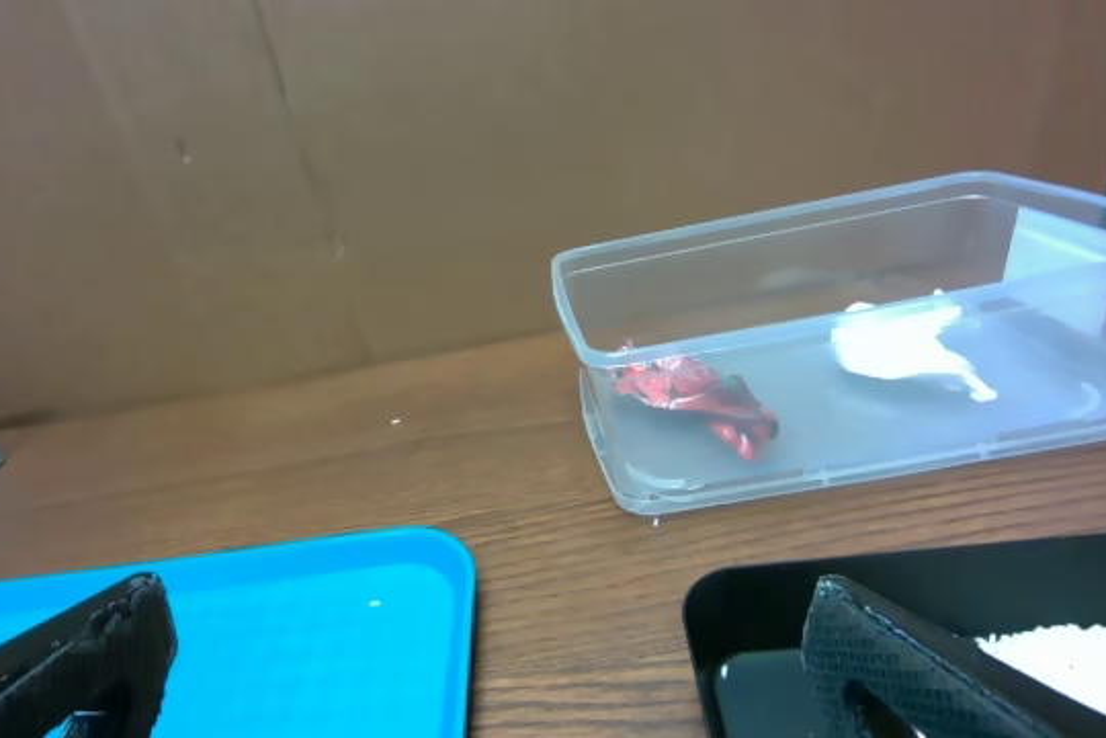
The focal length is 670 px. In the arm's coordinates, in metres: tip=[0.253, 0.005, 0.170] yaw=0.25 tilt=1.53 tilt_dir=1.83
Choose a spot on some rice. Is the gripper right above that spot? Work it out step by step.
Rice: pixel (1086, 659)
Going straight down, the gripper lands: below the picture
Error right in the picture ≈ 0.194 m
Error up in the picture ≈ 0.106 m
Picture right, in the arm's axes = (cos(yaw), sin(yaw)) = (cos(0.25), sin(0.25)) = (0.969, 0.247)
Picture up, in the arm's axes = (-sin(yaw), cos(yaw)) = (-0.247, 0.969)
Move = error right × picture right + error up × picture up = 0.194 × (0.969, 0.247) + 0.106 × (-0.247, 0.969) = (0.162, 0.151) m
Target = tip + move = (0.253, 0.005) + (0.162, 0.151) = (0.415, 0.156) m
Distance to move = √(0.162² + 0.151²) = 0.221 m
Lined up (within 0.02 m)? 0.221 ≥ 0.02, so no
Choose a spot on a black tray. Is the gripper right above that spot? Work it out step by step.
Black tray: pixel (998, 587)
Going straight down, the gripper lands: below the picture
Error right in the picture ≈ 0.174 m
Error up in the picture ≈ 0.127 m
Picture right, in the arm's axes = (cos(yaw), sin(yaw)) = (cos(0.25), sin(0.25)) = (0.969, 0.247)
Picture up, in the arm's axes = (-sin(yaw), cos(yaw)) = (-0.247, 0.969)
Move = error right × picture right + error up × picture up = 0.174 × (0.969, 0.247) + 0.127 × (-0.247, 0.969) = (0.137, 0.166) m
Target = tip + move = (0.253, 0.005) + (0.137, 0.166) = (0.390, 0.171) m
Distance to move = √(0.137² + 0.166²) = 0.215 m
Lined up (within 0.02 m)? 0.215 ≥ 0.02, so no
